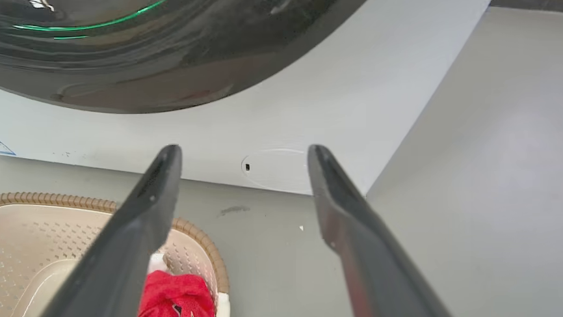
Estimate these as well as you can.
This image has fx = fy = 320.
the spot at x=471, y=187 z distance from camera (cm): 51.8
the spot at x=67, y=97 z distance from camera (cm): 26.1
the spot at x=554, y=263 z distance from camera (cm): 46.7
